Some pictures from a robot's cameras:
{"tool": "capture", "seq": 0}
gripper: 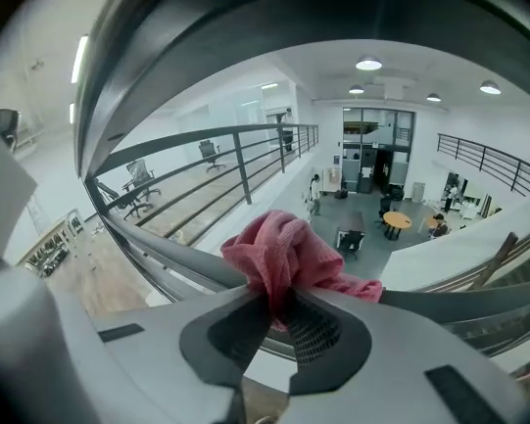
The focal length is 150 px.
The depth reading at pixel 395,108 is four hundred thirty-eight centimetres.
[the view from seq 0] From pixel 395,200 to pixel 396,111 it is four hundred fifty-one centimetres.
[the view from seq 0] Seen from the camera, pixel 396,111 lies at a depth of four hundred fifty centimetres.
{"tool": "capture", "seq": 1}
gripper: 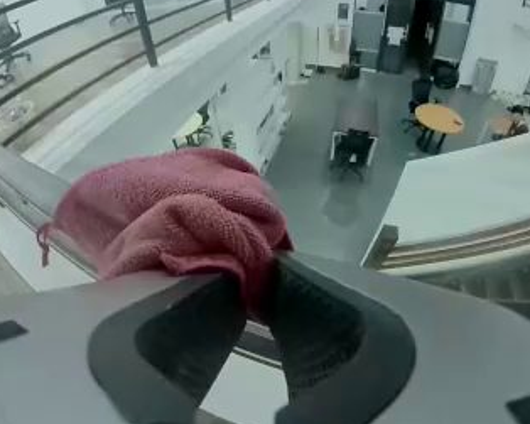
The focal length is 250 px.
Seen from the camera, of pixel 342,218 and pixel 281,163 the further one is pixel 281,163.
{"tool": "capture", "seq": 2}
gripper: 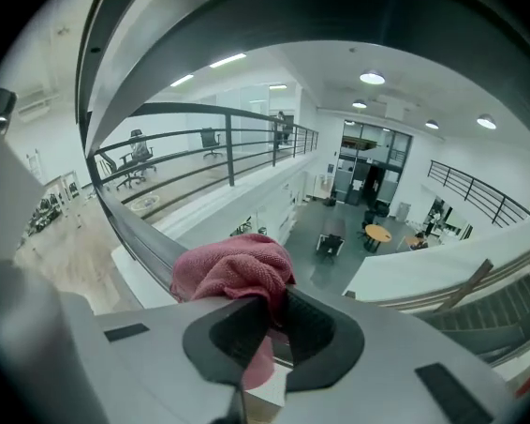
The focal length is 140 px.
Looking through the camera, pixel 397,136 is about four hundred seventy-seven centimetres away.
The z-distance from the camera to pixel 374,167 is six hundred twenty-seven centimetres.
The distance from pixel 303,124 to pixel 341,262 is four hundred eighty-six centimetres.
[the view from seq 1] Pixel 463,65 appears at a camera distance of five hundred sixty-one centimetres.
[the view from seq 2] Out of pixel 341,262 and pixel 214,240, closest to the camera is pixel 214,240.
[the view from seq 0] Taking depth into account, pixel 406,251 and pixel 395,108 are seven hundred seventeen centimetres apart.
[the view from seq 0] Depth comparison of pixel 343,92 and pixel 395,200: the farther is pixel 395,200.
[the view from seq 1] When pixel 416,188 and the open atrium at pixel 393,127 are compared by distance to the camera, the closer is pixel 416,188.
